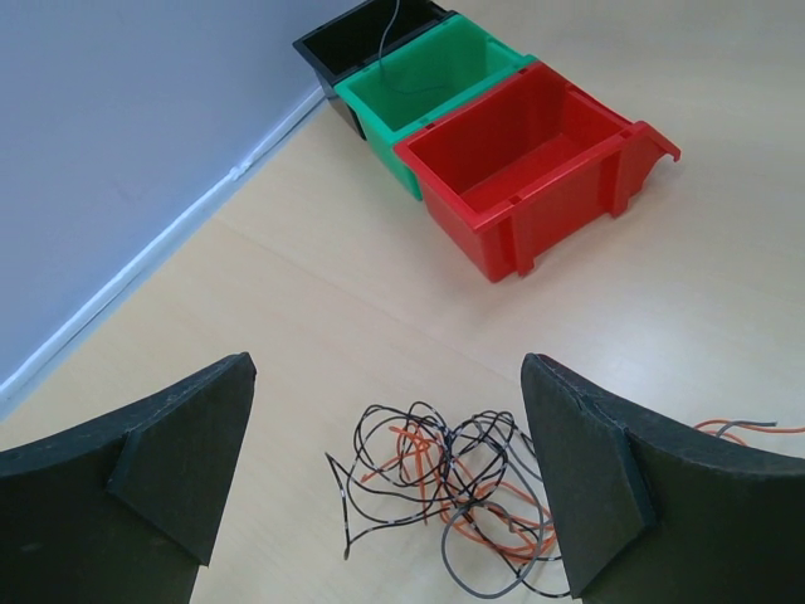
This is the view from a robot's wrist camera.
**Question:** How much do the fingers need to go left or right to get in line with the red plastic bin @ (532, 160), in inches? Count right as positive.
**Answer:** +4.8

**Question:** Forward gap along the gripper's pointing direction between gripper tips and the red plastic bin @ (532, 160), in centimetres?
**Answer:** 30.2

